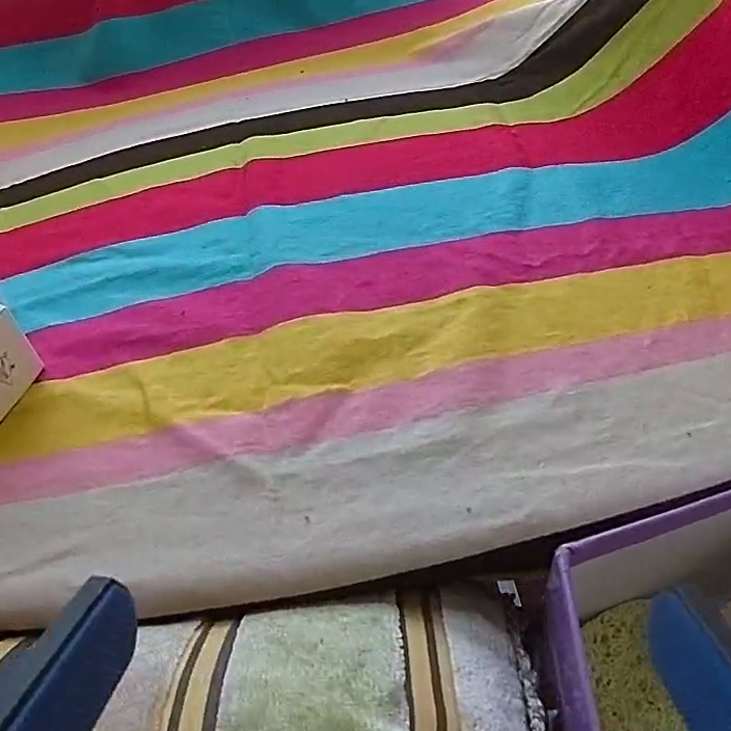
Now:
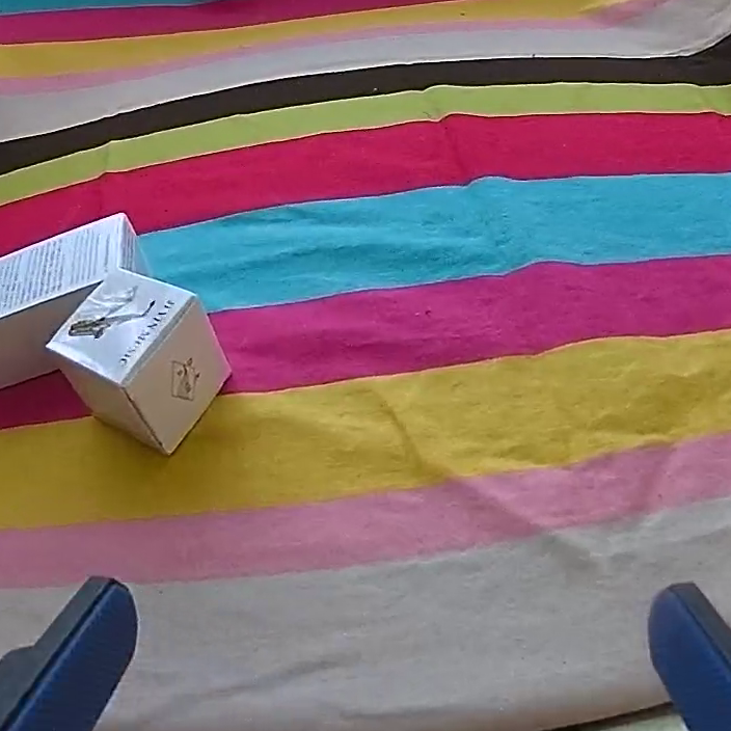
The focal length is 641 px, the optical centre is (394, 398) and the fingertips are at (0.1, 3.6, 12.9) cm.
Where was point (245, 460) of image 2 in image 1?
[42, 424]
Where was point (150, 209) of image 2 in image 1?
[16, 258]
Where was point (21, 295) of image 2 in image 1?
out of view
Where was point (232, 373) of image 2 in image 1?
[44, 367]
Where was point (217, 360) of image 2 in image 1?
[29, 356]
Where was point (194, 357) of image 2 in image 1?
[8, 352]
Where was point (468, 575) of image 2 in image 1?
[168, 491]
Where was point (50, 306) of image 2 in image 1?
out of view
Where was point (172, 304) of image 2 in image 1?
out of view
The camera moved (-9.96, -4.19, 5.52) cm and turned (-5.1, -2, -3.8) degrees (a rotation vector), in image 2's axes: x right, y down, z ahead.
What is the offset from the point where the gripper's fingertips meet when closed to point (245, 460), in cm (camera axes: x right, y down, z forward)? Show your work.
Same point in image 1: (42, 424)
Lens distortion: too large to triangulate
Depth ≈ 20.5 cm
Right of the camera = (x - centre x) · depth / focal length = (245 - 394) · 20.5 / 641 = -4.8 cm
Down from the camera = (y - centre y) · depth / focal length = (460 - 398) · 20.5 / 641 = 2.0 cm
From the fingertips = (right, down, depth) - fingertips = (-4.8, 2.0, 20.5) - (0.1, 3.6, 12.9) = (-4.9, -1.6, 7.6) cm
Between the fingers? no
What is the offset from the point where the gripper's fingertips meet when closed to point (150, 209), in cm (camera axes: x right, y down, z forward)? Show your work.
Same point in image 1: (16, 258)
Lens distortion: too large to triangulate
Depth ≈ 29.6 cm
Right of the camera ≈ -12.3 cm
Down from the camera ≈ -9.5 cm
From the fingertips = (right, down, depth) - fingertips = (-12.3, -9.5, 29.6) - (0.1, 3.6, 12.9) = (-12.4, -13.1, 16.7) cm
Between the fingers? no
